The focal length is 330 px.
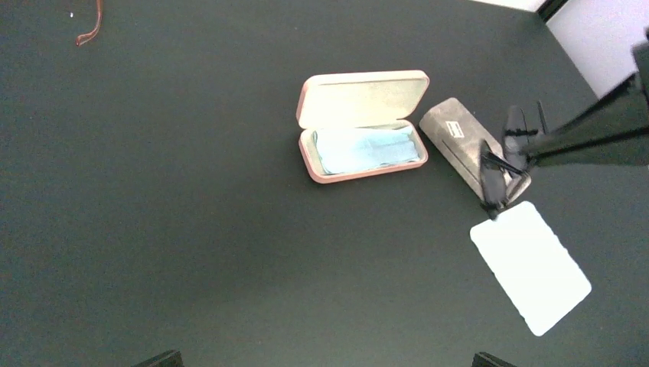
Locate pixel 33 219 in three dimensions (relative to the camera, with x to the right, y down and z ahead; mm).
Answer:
(-249, 28, 279)

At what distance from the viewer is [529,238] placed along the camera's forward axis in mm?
438

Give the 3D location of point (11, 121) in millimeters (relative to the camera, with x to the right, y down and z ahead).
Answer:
(-298, -61, 311)

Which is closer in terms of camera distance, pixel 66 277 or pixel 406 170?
pixel 66 277

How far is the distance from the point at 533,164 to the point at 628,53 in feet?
2.25

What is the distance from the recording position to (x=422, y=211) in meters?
0.41

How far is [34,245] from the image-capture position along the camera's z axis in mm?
271

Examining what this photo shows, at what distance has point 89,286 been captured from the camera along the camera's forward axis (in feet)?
0.88

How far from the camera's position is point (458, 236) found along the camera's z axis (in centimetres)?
40.5

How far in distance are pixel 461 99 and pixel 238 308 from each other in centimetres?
45.5

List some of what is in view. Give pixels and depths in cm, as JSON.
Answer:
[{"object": "grey case", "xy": [451, 136], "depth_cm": 43.5}, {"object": "light blue cloth", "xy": [366, 147], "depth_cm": 41.6}, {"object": "sunglasses", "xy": [497, 164], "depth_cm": 21.1}]

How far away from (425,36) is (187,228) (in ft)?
1.69

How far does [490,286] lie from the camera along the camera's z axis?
38.5 cm

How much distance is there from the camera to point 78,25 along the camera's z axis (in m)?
0.38

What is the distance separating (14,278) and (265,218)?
8.03 inches

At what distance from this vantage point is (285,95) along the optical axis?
1.402 feet

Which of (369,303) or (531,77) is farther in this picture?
(531,77)

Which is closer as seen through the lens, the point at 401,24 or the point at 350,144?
the point at 350,144
